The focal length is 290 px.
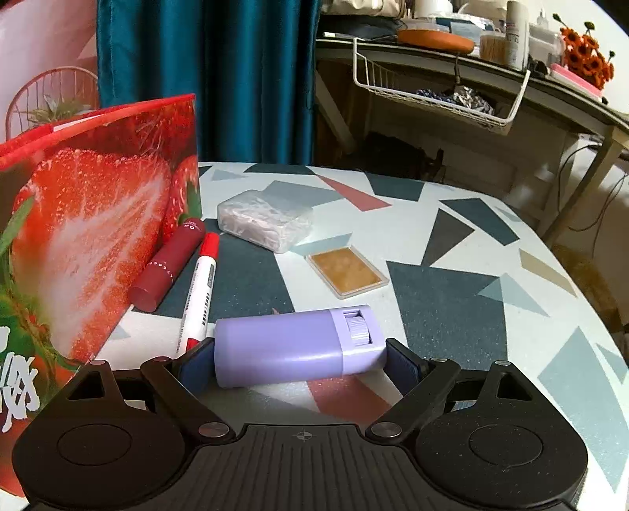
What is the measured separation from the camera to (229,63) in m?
0.419

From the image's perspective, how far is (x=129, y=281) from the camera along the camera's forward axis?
18.4 cm

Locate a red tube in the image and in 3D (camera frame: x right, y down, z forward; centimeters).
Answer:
[169, 265], at (-9.6, -0.7, 20.2)

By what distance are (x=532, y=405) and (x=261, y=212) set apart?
0.253 meters

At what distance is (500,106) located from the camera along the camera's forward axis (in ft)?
1.374

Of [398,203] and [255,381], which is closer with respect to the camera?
[255,381]

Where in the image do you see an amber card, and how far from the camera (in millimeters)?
(348, 273), 236 millimeters

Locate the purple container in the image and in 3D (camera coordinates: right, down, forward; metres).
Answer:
[283,350], at (-0.007, 0.033, 0.126)

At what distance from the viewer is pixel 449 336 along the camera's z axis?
18.6cm

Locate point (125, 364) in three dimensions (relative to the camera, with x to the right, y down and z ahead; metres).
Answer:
(-0.107, 0.054, 0.152)

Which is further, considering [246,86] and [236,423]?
[246,86]

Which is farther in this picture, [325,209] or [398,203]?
[398,203]

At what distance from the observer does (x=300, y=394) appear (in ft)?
0.490

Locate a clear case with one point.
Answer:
[264, 220]

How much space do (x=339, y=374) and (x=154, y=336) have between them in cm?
12.1

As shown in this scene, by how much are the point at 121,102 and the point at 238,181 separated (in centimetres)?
32.9

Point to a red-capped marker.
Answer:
(203, 283)

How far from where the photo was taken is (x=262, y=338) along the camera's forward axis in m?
0.130

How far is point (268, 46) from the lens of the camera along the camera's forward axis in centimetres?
46.3

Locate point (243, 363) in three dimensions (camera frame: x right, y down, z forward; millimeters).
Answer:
(-25, 38, 123)

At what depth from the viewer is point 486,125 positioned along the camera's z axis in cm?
44.7

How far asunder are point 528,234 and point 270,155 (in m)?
0.539

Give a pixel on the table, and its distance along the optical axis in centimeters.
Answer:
[452,315], 20.3 centimeters
